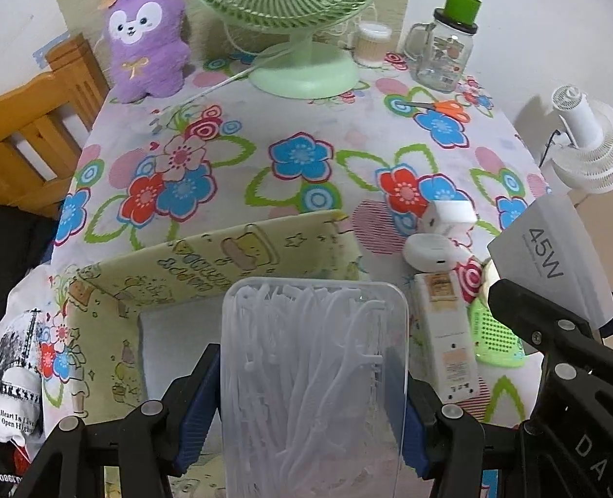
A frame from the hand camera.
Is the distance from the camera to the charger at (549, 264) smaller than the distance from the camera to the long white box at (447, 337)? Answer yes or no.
Yes
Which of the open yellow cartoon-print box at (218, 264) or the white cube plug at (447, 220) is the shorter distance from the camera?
The open yellow cartoon-print box
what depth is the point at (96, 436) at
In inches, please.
2 in
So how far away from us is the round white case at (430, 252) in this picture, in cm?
25 cm
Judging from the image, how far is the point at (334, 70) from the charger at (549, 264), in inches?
17 in
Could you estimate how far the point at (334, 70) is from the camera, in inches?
16 in
